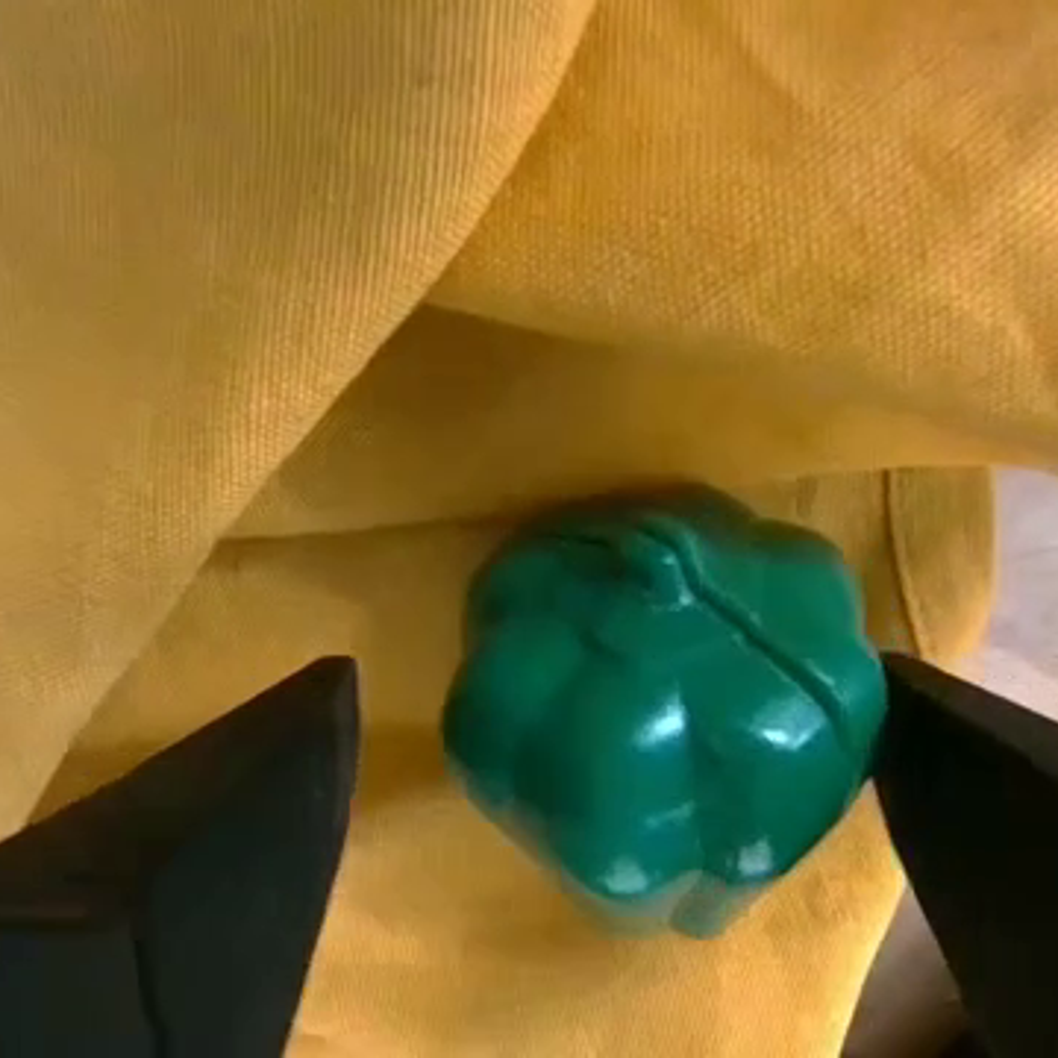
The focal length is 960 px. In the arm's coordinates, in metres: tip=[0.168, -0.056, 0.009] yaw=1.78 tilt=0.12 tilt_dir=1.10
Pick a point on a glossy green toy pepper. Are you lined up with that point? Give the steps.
Glossy green toy pepper: at (668, 695)
Going straight down, the gripper lands at: (626, 693)
Error right in the image: about 0.001 m
Error up in the image: about 0.012 m
Image right, in the arm's axes = (cos(yaw), sin(yaw)) = (cos(1.78), sin(1.78)) = (-0.208, 0.978)
Image up, in the arm's axes = (-sin(yaw), cos(yaw)) = (-0.978, -0.208)
Move = error right * image right + error up * image up = 0.001 * (-0.208, 0.978) + 0.012 * (-0.978, -0.208) = (-0.012, -0.002) m
Goal = tip + move = (0.168, -0.056) + (-0.012, -0.002) = (0.156, -0.058) m
Distance to move = sqrt((-0.012)^2 + (-0.002)^2) = 0.012 m
Lined up (within 0.02 m)? 0.012 < 0.02, so yes
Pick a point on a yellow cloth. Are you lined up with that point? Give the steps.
Yellow cloth: at (124, 307)
Going straight down, the gripper lands at: (626, 693)
Error right in the image: about -0.045 m
Error up in the image: about 0.047 m
Image right, in the arm's axes = (cos(yaw), sin(yaw)) = (cos(1.78), sin(1.78)) = (-0.208, 0.978)
Image up, in the arm's axes = (-sin(yaw), cos(yaw)) = (-0.978, -0.208)
Move = error right * image right + error up * image up = -0.045 * (-0.208, 0.978) + 0.047 * (-0.978, -0.208) = (-0.037, -0.054) m
Goal = tip + move = (0.168, -0.056) + (-0.037, -0.054) = (0.131, -0.110) m
Distance to move = sqrt((-0.037)^2 + (-0.054)^2) = 0.065 m
Lined up (within 0.02 m)? 0.065 >= 0.02, so no
